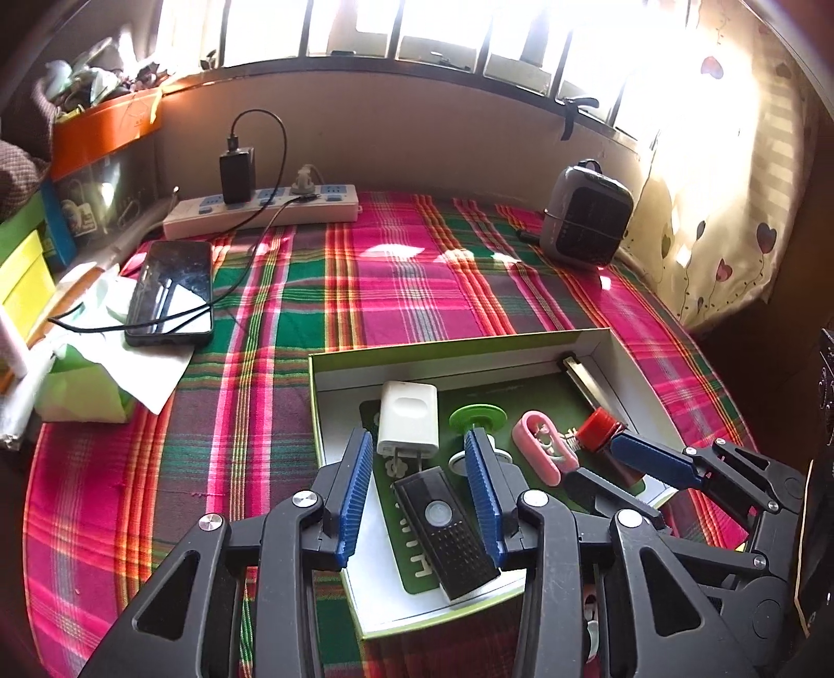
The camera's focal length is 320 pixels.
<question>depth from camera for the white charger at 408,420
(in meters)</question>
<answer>The camera is 0.174 meters from the white charger at 408,420.</answer>
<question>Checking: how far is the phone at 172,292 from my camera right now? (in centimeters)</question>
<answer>Approximately 21.1 centimeters.</answer>
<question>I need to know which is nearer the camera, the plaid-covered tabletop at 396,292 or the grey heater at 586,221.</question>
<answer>Pretty sure it's the plaid-covered tabletop.</answer>
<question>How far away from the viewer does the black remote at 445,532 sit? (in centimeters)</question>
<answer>13.2 centimeters or so.</answer>
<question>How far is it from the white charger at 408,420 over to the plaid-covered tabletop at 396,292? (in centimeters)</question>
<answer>Just about 14.4 centimeters.</answer>
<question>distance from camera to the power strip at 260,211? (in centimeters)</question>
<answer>The camera is 31.8 centimeters from the power strip at 260,211.</answer>
